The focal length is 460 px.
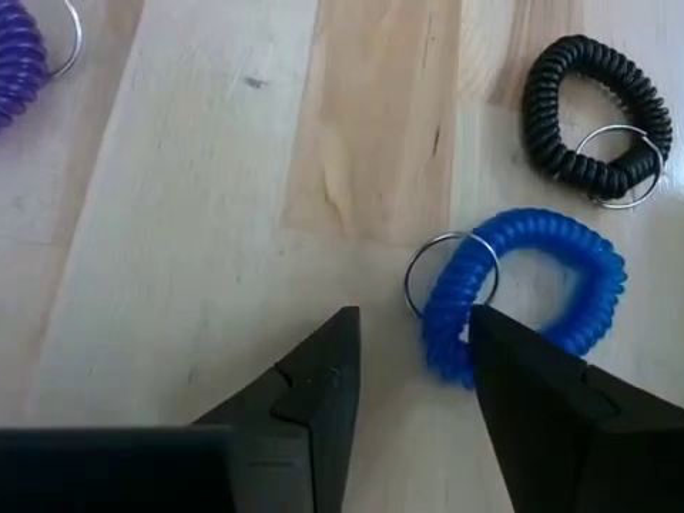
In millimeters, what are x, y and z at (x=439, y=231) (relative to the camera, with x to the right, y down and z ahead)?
(26, -7, 120)

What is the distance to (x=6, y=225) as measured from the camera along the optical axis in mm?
105

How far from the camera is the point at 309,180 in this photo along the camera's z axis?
0.118 m

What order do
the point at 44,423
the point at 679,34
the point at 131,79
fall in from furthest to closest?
the point at 679,34 → the point at 131,79 → the point at 44,423

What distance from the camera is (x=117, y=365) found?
10.1cm

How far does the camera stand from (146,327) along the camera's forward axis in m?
0.104

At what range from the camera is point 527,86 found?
0.131 m

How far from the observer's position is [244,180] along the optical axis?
0.116m

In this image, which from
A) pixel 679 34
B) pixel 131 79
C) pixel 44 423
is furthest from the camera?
pixel 679 34

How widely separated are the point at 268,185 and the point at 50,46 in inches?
2.43

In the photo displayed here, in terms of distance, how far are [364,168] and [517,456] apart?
0.077m

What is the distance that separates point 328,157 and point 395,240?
2.8 centimetres

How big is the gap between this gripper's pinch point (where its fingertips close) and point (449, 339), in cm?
0.6

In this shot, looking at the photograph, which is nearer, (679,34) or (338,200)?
(338,200)

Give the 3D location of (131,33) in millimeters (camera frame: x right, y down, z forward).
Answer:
(-53, -56, 121)

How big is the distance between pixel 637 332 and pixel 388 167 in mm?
83

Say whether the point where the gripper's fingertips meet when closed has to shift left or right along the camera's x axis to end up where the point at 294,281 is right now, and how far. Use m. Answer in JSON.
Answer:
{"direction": "left", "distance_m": 0.031}

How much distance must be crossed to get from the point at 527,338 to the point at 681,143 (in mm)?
109

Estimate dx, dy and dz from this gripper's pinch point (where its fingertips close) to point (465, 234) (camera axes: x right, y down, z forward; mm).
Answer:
(13, -25, 13)

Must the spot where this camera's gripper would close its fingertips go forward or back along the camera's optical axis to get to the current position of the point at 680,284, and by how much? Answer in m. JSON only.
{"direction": "forward", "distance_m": 0.020}

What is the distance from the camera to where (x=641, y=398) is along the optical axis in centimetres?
6.1

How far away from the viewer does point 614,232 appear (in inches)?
5.07

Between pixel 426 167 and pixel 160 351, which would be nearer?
pixel 160 351

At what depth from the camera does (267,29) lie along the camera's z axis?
0.418ft

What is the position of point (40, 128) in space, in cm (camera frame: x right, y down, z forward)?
(-6.9, -2.9, 11.1)

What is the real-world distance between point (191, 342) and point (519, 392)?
0.069 m

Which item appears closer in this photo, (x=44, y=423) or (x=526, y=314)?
(x=44, y=423)
